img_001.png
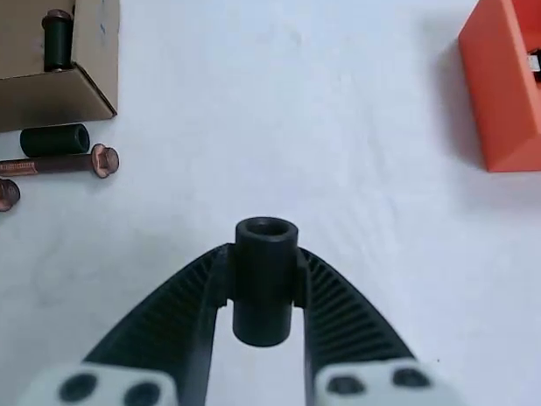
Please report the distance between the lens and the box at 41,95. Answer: 22.8 cm
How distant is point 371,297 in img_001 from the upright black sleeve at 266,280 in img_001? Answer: 10.6 cm
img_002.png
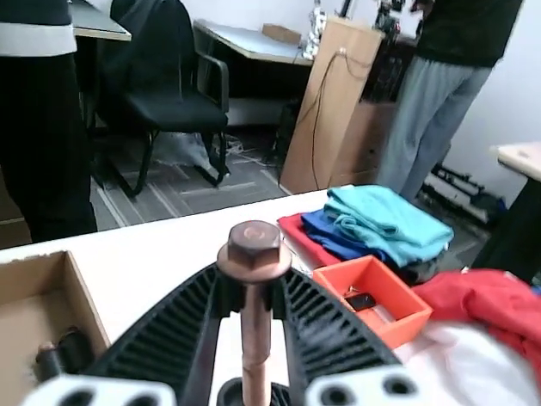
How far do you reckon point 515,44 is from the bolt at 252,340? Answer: 262.0 cm
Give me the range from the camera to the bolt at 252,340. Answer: 13.5 cm
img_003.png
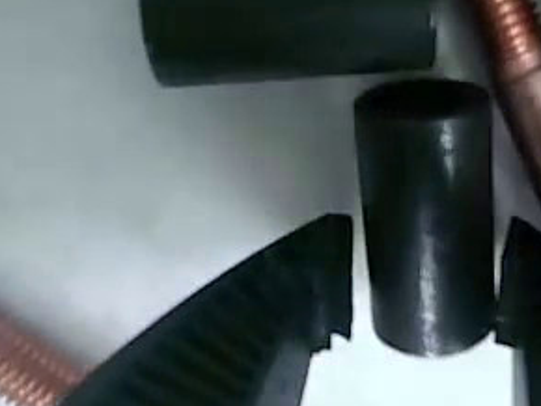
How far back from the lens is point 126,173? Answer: 12.3 cm
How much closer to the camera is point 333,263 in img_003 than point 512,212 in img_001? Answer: 11.0 cm
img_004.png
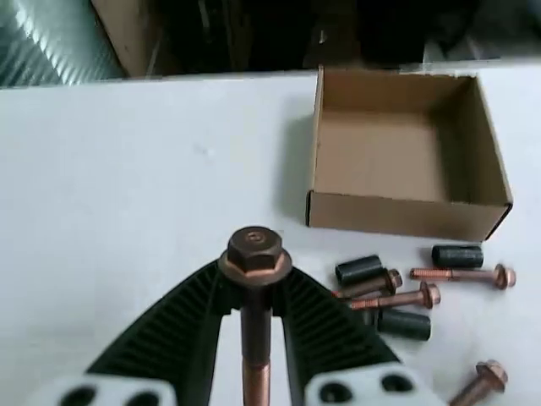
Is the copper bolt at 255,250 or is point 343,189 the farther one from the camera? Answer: point 343,189
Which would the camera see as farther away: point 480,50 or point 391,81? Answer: point 480,50
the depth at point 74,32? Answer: 82.2 cm
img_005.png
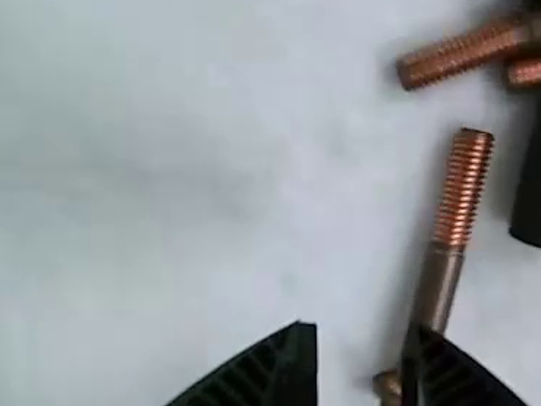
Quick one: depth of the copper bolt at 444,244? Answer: 15.6 cm
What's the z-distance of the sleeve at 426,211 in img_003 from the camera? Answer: 10.3 cm
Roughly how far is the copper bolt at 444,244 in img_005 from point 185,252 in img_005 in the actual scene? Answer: 6.6 cm
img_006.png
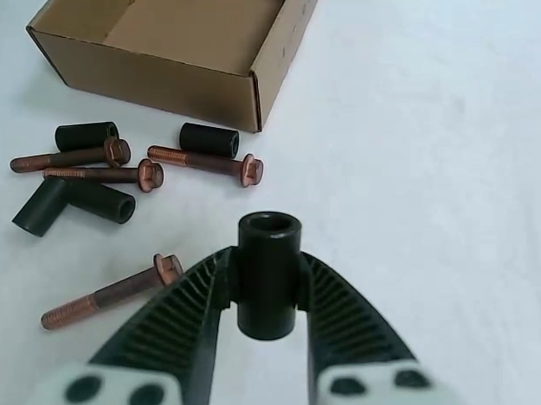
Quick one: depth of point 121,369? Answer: 8.2 cm
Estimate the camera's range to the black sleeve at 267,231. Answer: 13.0 cm
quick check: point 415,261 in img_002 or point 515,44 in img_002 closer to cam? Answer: point 415,261 in img_002
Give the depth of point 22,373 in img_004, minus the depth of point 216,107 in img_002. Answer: -155.2 cm
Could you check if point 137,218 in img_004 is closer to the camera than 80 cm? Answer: yes
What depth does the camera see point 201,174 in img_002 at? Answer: 206.6 cm
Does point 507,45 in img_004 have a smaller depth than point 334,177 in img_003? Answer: no
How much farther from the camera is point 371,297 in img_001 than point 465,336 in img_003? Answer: 10.0 cm
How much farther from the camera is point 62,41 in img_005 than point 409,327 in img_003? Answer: 5.7 cm
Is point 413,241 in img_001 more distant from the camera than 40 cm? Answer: no
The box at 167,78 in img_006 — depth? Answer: 23.9 cm
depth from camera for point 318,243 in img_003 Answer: 11.8 cm
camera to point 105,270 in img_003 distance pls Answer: 12.9 cm
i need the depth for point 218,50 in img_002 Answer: 211.1 cm
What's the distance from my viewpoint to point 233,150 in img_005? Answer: 16.7 cm
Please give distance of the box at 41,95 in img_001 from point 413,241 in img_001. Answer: 22.7 cm
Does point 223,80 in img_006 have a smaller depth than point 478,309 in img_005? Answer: no
